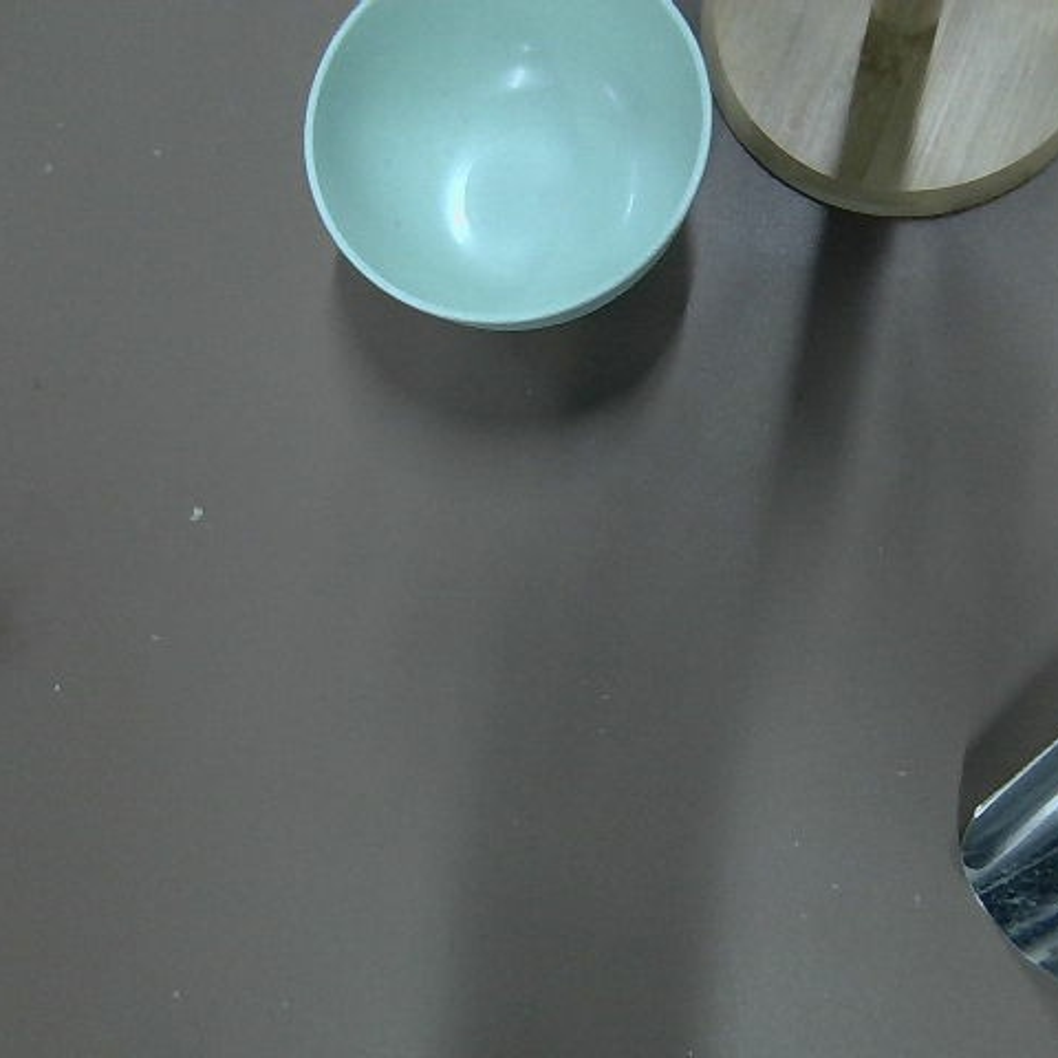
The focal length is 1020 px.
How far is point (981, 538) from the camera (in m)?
0.354
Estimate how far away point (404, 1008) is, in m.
0.358
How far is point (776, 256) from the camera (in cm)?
37.3
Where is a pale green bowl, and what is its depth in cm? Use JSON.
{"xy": [510, 148], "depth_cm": 37.9}
